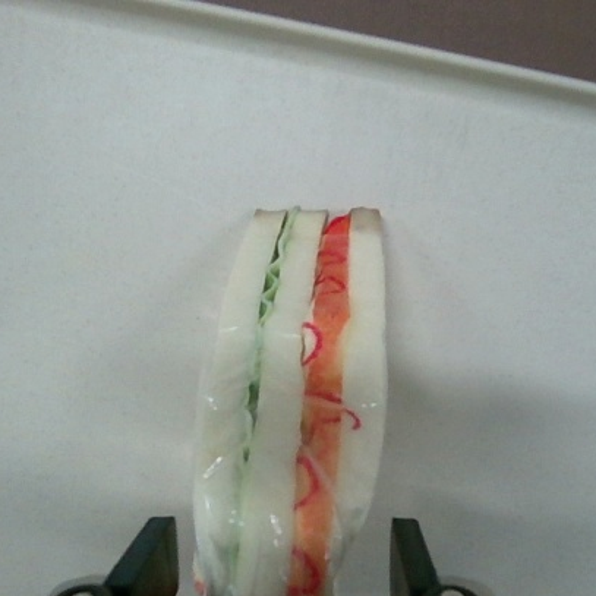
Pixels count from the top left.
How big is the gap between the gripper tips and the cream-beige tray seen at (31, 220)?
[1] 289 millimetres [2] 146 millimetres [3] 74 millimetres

[2]

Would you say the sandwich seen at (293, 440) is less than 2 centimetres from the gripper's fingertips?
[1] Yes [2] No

[2]

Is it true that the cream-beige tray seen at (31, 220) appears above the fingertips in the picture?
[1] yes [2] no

[1]

